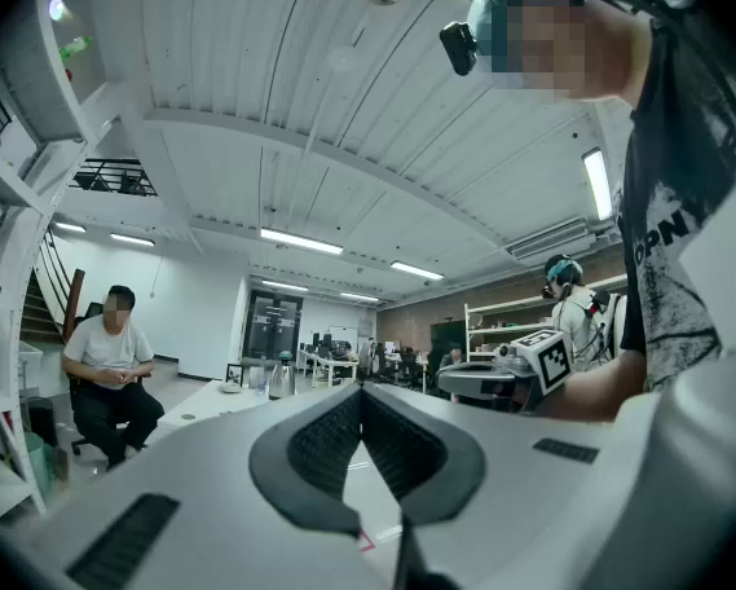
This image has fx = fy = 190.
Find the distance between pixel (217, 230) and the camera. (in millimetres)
2688 mm

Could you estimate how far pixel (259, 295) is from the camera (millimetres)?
4749 mm

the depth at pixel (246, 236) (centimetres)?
291.9 cm

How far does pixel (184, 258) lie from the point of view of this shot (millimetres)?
3248 mm

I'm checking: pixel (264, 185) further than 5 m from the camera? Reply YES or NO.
NO

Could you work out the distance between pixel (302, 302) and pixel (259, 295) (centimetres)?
119.1 cm

